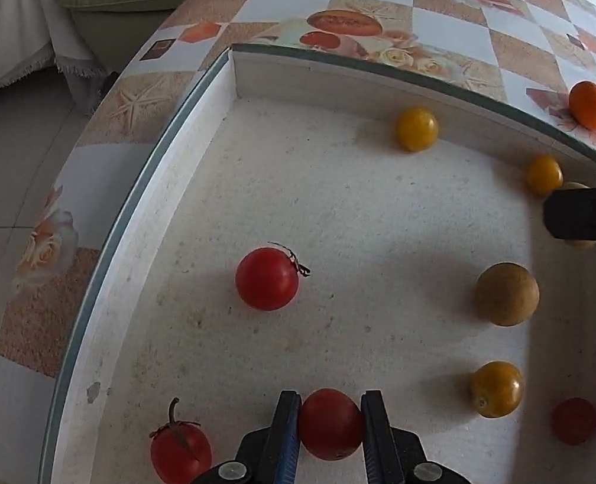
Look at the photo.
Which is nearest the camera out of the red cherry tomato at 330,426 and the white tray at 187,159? the red cherry tomato
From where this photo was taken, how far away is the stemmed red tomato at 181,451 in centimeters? approximately 10.0 centimeters
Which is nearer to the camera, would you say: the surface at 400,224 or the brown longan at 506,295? the brown longan at 506,295
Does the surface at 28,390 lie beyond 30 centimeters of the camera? nope
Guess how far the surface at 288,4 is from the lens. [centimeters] approximately 24.9 centimeters
